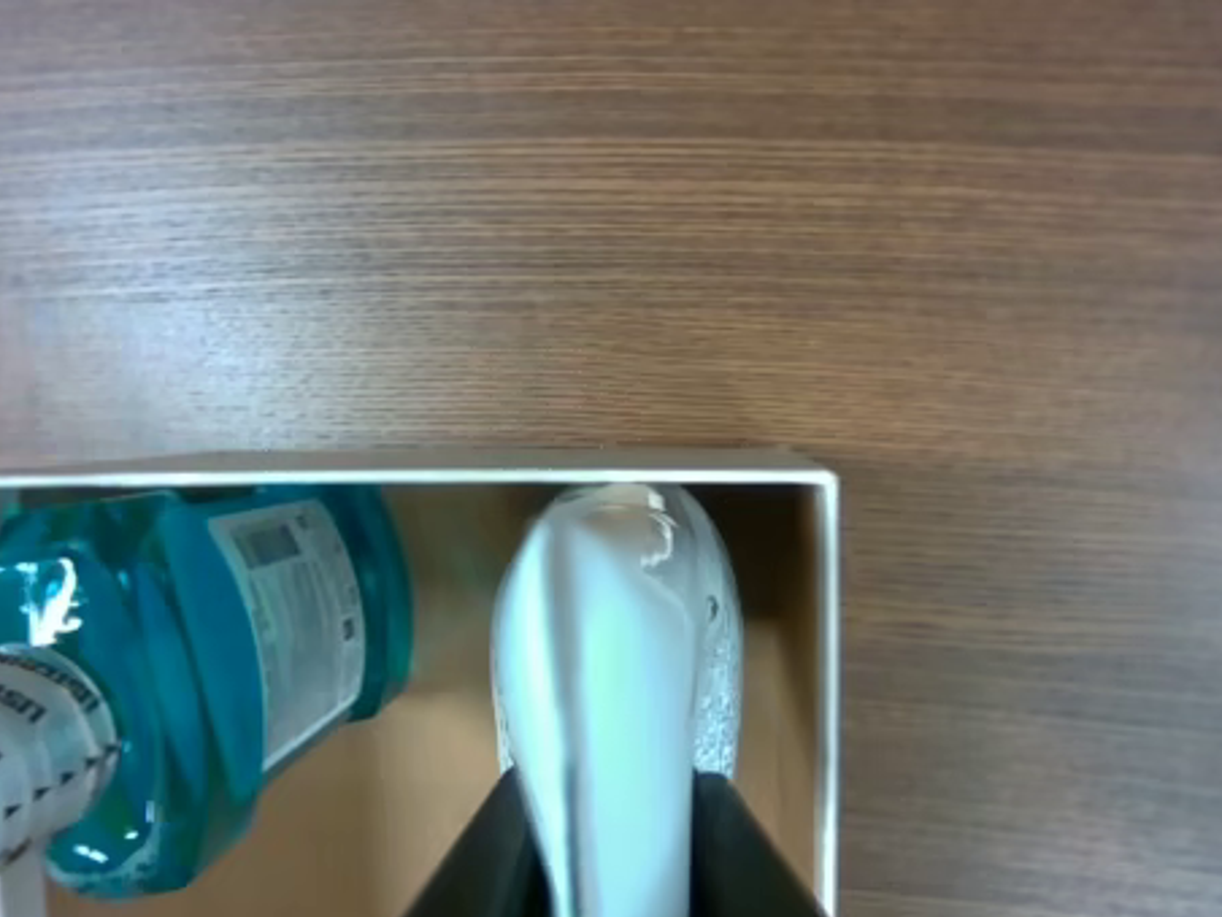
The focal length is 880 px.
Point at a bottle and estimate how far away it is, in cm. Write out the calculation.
Location: (198, 620)
Endpoints: (57, 508), (116, 896)
Apparent size = √((116 − 57)² + (896 − 508)²) = 392 px
Real size ≈ 7.4 cm
Depth = focal length × real size ÷ apparent size = 880 × 7.4 ÷ 392 = 16.6 cm
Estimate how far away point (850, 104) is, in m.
0.265
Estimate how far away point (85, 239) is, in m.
0.287
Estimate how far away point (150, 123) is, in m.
0.282
